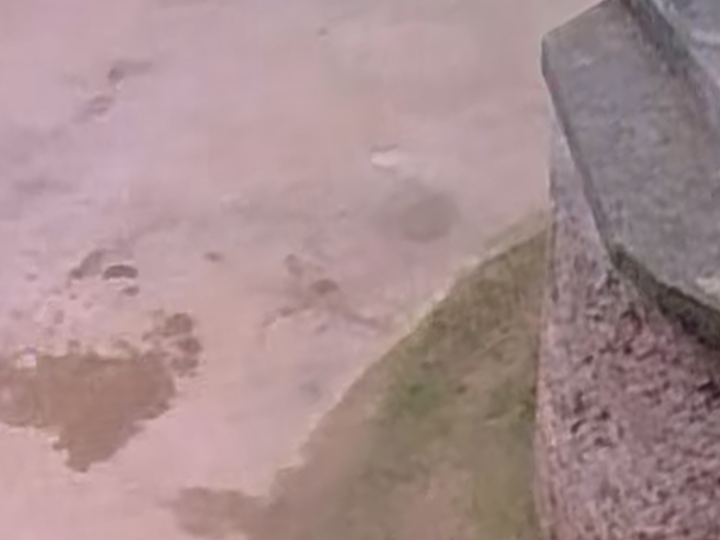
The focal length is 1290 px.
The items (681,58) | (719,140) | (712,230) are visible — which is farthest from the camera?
(681,58)

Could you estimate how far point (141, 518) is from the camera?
1.080 m

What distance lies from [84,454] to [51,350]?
14.7cm

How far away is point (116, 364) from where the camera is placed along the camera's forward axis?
1227 millimetres

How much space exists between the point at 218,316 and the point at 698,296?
754 millimetres

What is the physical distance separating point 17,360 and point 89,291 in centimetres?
14.8

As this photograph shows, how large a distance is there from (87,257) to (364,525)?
481 millimetres

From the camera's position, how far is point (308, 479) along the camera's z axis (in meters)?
1.104

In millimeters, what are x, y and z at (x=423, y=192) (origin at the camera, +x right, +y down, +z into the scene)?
(72, -86, 1450)

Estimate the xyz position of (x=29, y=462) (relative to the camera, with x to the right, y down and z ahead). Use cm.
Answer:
(-28.3, 16.6, 112.3)

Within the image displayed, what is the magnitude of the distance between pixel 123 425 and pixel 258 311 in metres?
0.222

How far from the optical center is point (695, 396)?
684mm

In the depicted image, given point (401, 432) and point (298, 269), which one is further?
point (298, 269)

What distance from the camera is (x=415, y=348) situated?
1.209m

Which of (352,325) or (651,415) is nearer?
(651,415)

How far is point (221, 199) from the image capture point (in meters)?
1.357

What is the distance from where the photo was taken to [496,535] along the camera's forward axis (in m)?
1.003

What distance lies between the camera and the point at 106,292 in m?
1.353

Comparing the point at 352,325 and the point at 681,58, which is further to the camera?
the point at 352,325

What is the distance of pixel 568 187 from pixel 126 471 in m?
0.508

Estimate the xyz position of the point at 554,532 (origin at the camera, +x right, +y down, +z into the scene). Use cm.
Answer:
(13.7, 18.5, 90.4)

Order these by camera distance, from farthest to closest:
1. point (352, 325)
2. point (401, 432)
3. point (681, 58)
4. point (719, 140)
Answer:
point (352, 325) > point (401, 432) > point (681, 58) > point (719, 140)

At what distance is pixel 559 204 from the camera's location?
32.09 inches
